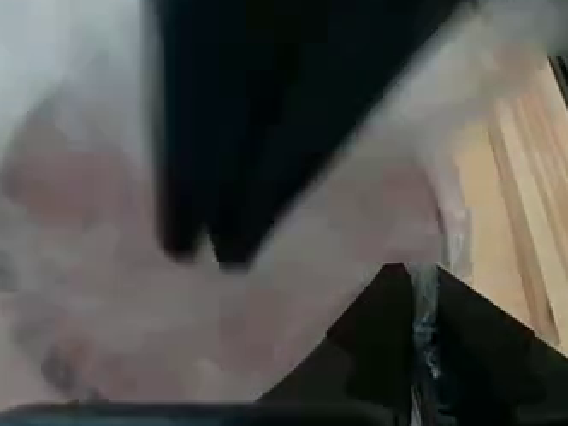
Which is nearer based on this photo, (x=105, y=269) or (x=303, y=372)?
(x=303, y=372)

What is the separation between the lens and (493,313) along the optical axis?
0.079 m

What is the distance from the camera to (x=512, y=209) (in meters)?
0.278

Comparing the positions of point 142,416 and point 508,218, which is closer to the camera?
point 142,416

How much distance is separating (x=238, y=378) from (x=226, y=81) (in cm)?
14.4

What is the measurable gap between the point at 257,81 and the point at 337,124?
0.048ft

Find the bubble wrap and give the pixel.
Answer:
[420, 344]

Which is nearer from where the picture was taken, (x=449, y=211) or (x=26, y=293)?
(x=26, y=293)

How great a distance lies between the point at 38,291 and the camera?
0.200 meters

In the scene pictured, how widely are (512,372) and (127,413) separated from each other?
0.045 meters

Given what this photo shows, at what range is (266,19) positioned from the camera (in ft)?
0.230

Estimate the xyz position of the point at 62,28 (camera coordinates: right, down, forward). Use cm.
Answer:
(-10.1, -8.6, 26.8)

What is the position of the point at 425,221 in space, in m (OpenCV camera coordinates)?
(0.068, 0.004, 0.260)

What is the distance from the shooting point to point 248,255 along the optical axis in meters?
0.107

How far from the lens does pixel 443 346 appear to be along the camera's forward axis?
3.12 inches

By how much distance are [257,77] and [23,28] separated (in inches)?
8.81

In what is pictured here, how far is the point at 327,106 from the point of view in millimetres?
83

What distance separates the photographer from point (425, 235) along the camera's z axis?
25.5 cm
